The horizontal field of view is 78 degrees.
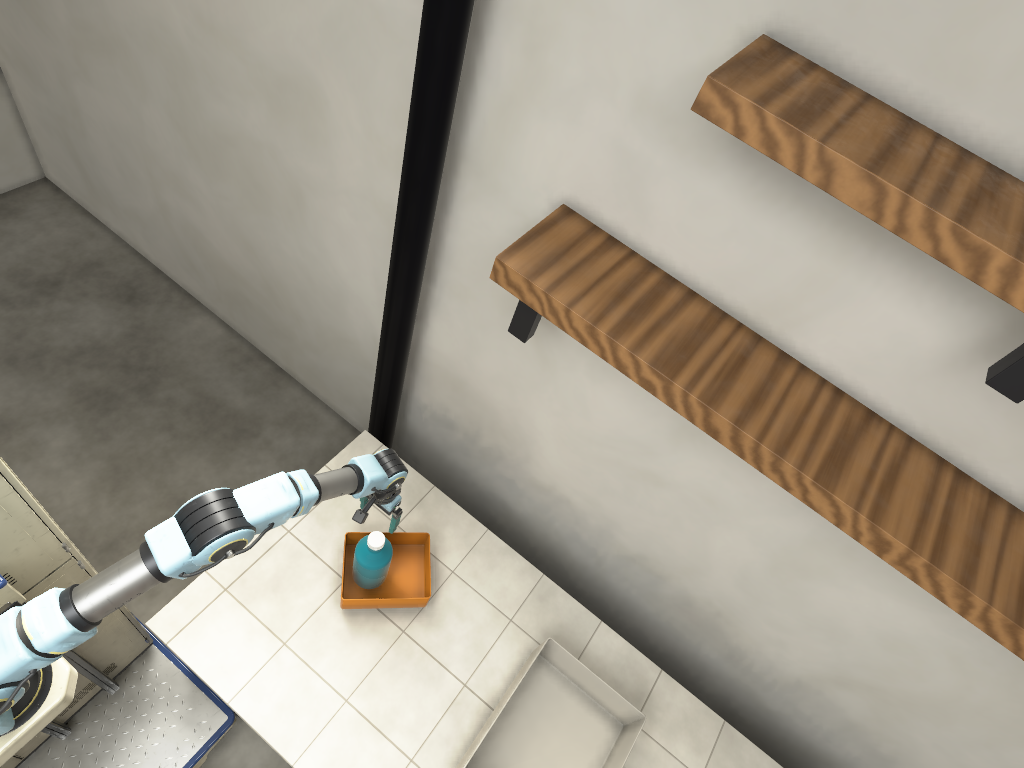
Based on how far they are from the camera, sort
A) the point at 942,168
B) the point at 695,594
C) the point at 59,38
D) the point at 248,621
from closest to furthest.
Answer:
the point at 942,168 → the point at 248,621 → the point at 695,594 → the point at 59,38

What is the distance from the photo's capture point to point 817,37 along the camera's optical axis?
913mm

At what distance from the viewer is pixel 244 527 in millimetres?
1009

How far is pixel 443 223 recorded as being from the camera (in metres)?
1.600

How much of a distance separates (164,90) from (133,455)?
50.94 inches

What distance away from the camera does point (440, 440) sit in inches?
89.92

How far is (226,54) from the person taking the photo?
170.2 centimetres

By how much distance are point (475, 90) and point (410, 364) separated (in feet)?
3.260

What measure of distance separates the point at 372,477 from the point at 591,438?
2.425 feet

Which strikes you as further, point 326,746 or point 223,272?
point 223,272

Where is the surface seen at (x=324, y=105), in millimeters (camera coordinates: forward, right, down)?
(1597, -477, -709)

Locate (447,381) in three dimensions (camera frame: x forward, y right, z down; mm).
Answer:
(2025, -208, -8)

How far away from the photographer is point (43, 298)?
8.650ft

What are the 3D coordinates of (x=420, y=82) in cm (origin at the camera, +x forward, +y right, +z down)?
(118.7, -17.3, -57.0)

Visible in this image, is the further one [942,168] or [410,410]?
[410,410]

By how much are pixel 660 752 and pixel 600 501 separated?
69.7 centimetres

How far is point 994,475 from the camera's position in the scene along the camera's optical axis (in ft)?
3.768

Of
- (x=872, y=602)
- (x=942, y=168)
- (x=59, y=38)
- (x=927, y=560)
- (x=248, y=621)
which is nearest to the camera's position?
(x=942, y=168)

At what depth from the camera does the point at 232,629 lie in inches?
64.62

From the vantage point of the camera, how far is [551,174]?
4.334 feet

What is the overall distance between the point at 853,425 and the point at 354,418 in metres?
1.923

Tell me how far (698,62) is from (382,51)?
2.378 ft
